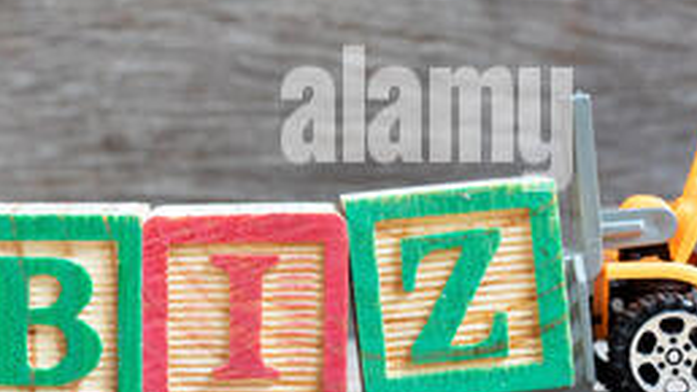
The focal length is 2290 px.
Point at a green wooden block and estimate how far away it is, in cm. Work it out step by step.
Position in the image: (460, 290)
Endpoints: (390, 190), (530, 390)
Size in the image = sqrt((530 - 390)^2 + (390 - 190)^2) = 244 px
Actual size: about 3.5 cm
Depth = focal length * actual size / size in the image = 2290 * 3.5 / 244 = 32.8 cm
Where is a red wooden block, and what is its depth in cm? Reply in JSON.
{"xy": [244, 312], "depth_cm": 33.0}
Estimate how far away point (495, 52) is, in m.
0.416
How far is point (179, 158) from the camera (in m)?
0.417
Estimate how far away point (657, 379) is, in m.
0.330
